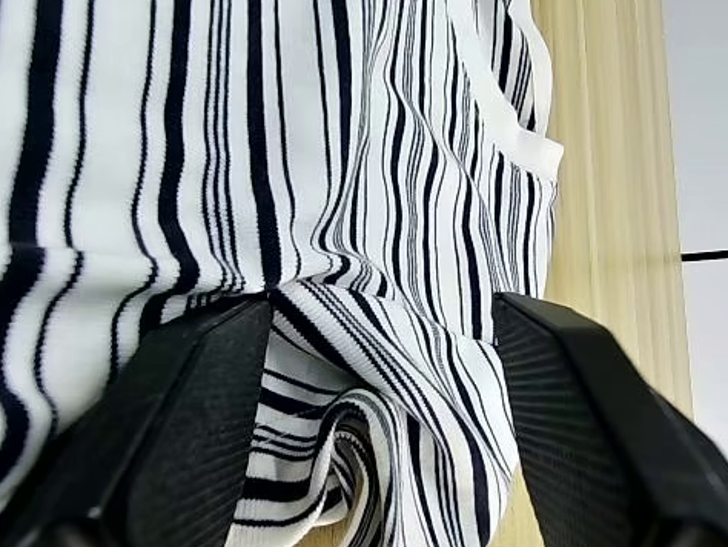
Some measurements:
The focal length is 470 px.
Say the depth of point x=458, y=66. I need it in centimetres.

Looks like 19.4 centimetres.

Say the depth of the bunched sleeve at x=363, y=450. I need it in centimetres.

Looks like 10.8 centimetres.

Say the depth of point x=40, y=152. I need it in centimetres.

Looks like 7.3 centimetres.

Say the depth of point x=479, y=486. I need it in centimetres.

Looks like 13.0 centimetres.

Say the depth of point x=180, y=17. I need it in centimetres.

Looks like 9.3 centimetres.

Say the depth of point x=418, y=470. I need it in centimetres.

Looks like 11.6 centimetres.

